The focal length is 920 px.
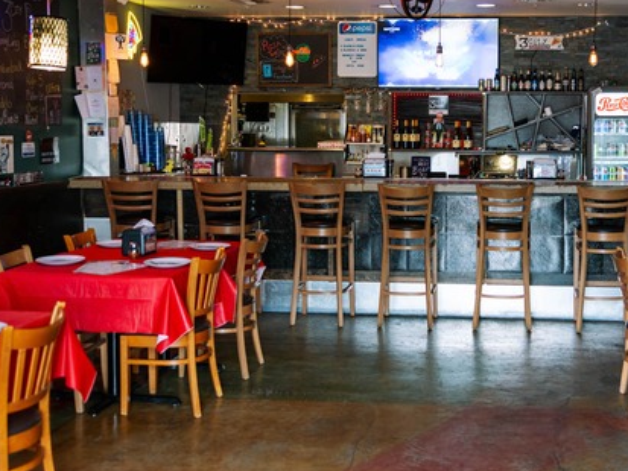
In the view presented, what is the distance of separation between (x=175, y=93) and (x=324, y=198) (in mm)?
4709

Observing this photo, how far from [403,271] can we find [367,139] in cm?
371

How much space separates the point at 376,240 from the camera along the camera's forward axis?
8.05m

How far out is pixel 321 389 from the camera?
5.76m

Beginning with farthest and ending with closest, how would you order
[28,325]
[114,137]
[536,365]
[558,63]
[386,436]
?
[558,63] > [114,137] > [536,365] > [386,436] > [28,325]

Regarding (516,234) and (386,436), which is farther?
(516,234)

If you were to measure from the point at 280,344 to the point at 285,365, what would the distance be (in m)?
0.61

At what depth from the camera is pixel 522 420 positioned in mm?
5066

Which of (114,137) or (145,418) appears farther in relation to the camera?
(114,137)

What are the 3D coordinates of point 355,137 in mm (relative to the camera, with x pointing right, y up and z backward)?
(511, 1217, -11441)

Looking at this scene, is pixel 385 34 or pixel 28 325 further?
pixel 385 34

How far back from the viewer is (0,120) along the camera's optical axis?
7.67m

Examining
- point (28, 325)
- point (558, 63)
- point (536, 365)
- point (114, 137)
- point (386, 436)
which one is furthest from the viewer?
point (558, 63)

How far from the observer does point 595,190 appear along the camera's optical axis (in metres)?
6.97

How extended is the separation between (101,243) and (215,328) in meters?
1.00

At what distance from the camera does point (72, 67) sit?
29.1 feet

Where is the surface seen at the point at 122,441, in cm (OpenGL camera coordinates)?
(-98, -106, -494)

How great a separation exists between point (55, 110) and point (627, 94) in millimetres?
5572

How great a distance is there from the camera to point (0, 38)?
25.0 feet

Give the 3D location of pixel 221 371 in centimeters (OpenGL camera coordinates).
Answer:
(-60, -90, -621)

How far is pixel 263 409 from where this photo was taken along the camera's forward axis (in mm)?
5388

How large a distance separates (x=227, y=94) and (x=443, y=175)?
303 cm

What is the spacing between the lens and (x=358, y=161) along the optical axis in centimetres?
1142
